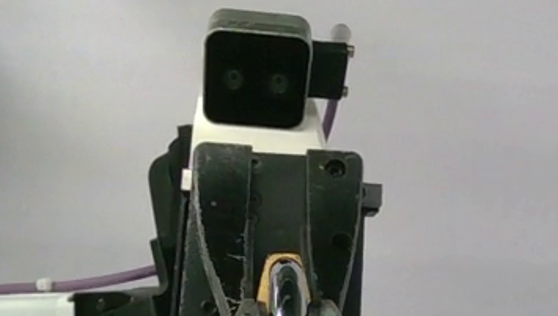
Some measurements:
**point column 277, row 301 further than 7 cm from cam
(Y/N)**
Y

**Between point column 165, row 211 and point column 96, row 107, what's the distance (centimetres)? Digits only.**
39.6

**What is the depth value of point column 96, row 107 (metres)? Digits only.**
0.716

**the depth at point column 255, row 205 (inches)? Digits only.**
9.1

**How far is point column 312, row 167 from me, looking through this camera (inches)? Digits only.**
9.4

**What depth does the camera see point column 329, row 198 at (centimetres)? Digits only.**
23.1

